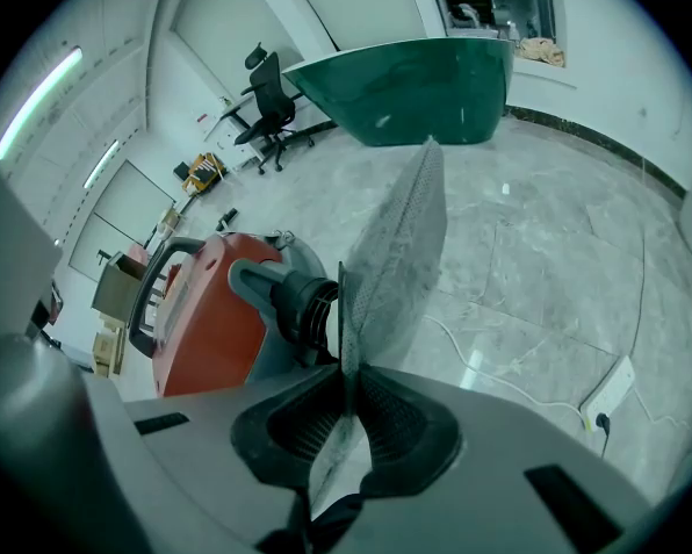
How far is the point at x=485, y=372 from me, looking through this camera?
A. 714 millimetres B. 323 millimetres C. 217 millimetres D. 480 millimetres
B.
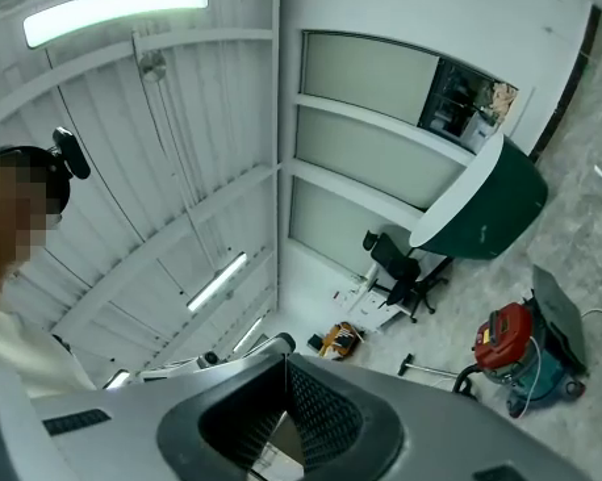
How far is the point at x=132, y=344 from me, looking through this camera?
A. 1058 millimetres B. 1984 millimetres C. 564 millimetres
B.
